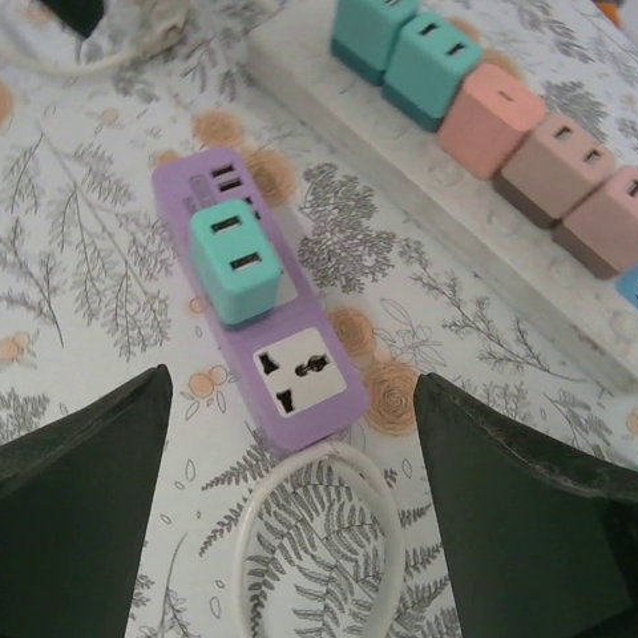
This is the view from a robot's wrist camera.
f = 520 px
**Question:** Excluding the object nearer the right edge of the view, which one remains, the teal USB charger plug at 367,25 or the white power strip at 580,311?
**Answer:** the teal USB charger plug

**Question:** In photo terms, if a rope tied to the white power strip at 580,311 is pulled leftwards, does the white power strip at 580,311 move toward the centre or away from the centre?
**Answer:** toward the centre

